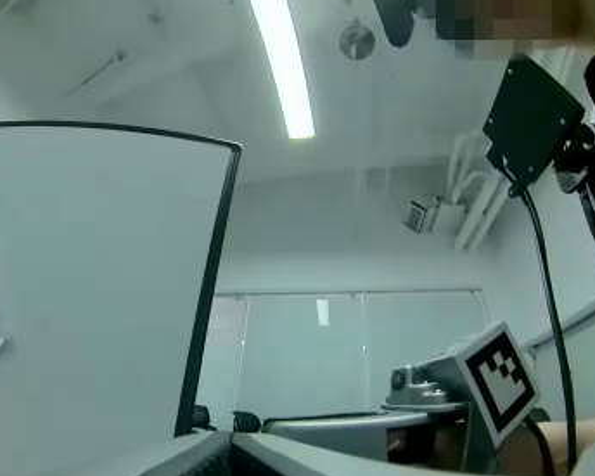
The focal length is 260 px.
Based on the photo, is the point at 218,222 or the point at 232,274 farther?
the point at 232,274

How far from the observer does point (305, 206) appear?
307.7 cm

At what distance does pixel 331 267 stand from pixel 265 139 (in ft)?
4.757

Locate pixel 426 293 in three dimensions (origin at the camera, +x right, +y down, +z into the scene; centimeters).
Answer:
(122.5, 47.1, 241.0)

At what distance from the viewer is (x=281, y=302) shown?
2.487 metres

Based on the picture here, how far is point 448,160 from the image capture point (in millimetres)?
2793

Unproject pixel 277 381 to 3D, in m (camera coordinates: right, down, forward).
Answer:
(-0.131, 1.236, 2.043)

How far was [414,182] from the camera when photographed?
10.029 ft

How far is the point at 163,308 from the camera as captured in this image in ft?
1.025

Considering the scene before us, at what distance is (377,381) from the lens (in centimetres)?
198.4

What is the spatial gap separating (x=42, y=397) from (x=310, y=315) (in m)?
2.307

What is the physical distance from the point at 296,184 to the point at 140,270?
3.024 metres

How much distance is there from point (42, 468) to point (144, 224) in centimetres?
38.4

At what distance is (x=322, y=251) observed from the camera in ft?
9.019

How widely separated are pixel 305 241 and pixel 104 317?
258.5cm

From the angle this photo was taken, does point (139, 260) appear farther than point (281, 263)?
No

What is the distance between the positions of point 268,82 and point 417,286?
2.238 metres

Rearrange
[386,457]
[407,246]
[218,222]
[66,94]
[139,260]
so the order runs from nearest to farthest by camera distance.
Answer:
[386,457]
[139,260]
[218,222]
[66,94]
[407,246]

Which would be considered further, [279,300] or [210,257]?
[279,300]

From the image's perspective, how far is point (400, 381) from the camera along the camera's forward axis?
7.64 inches

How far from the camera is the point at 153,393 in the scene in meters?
0.244

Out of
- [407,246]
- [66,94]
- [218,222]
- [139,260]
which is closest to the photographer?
[139,260]

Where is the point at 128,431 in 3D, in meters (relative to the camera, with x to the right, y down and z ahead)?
(-0.190, 0.222, 0.205)
